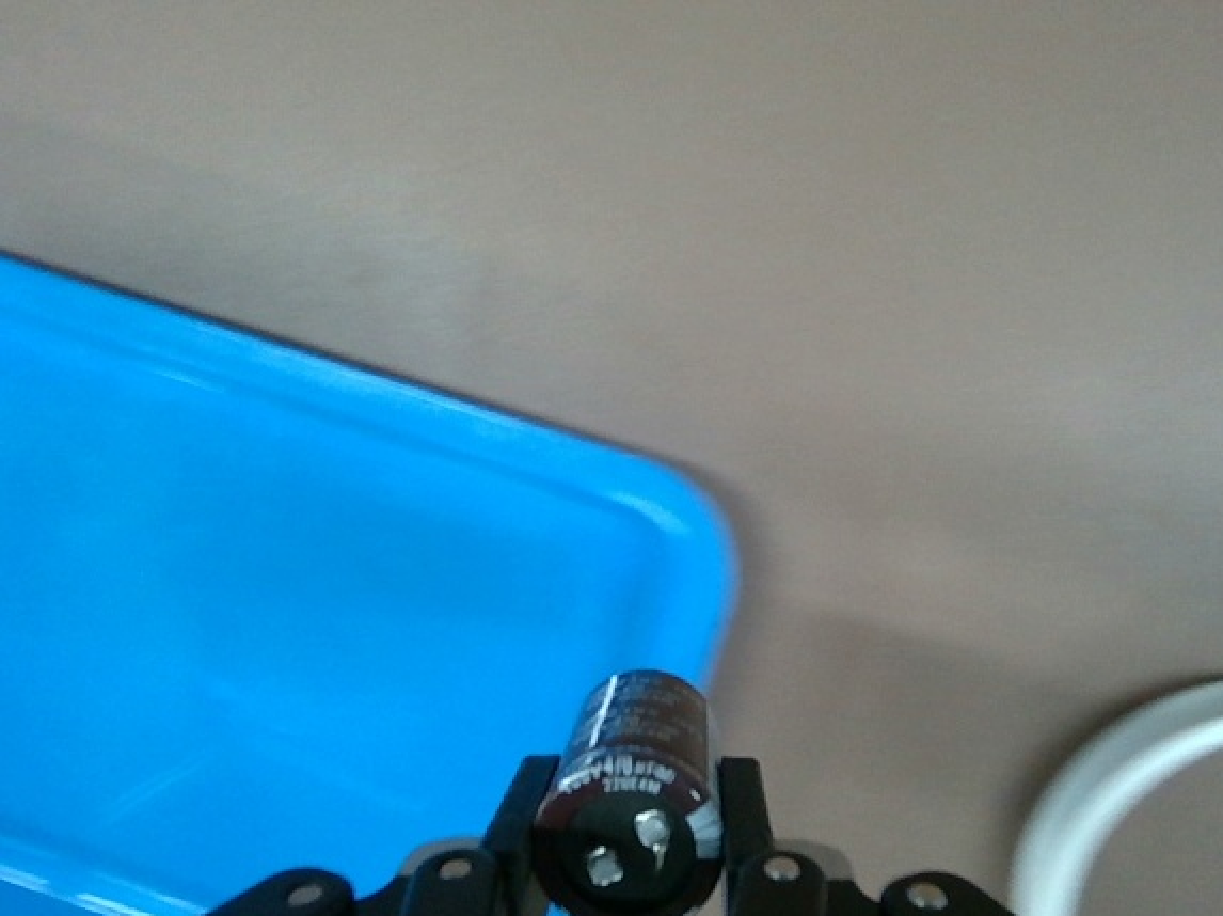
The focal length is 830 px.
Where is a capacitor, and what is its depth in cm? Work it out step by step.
Position in the image: (628, 820)
Edge pixels: (543, 802), (718, 802)
Apparent span = 718 - 543 = 175 px
Actual span ≈ 2.8 cm
Distance = focal length · actual span / apparent span = 830 · 2.8 / 175 = 13.3 cm
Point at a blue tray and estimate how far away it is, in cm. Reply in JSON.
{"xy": [310, 588], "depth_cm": 29.3}
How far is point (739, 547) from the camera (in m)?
0.28
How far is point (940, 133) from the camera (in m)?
0.25
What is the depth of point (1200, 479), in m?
0.26
